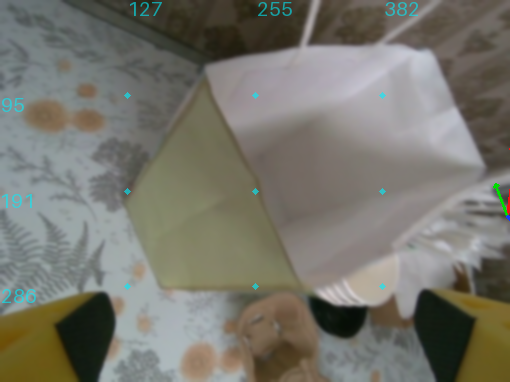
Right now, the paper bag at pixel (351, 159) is 28.3 centimetres from the gripper tips.
